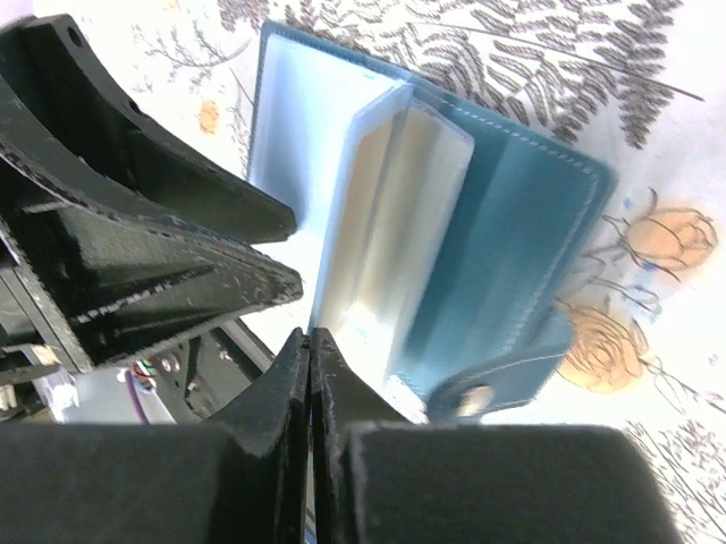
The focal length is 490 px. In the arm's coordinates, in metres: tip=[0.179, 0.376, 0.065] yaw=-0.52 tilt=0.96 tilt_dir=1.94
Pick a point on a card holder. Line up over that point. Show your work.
Card holder: pixel (445, 203)
Where the gripper would land: (423, 293)
Error right in the image ≈ 0.007 m
Error up in the image ≈ 0.035 m
Image right, in the arm's axes = (cos(yaw), sin(yaw)) = (cos(-0.52), sin(-0.52)) = (0.868, -0.497)
Image up, in the arm's axes = (-sin(yaw), cos(yaw)) = (0.497, 0.868)
Move = error right * image right + error up * image up = 0.007 * (0.868, -0.497) + 0.035 * (0.497, 0.868) = (0.023, 0.027) m
New position = tip + move = (0.179, 0.376) + (0.023, 0.027) = (0.202, 0.403) m
Distance to move = sqrt(0.023^2 + 0.027^2) = 0.035 m
Lined up before moving (within 0.02 m)? 0.035 >= 0.02, so no
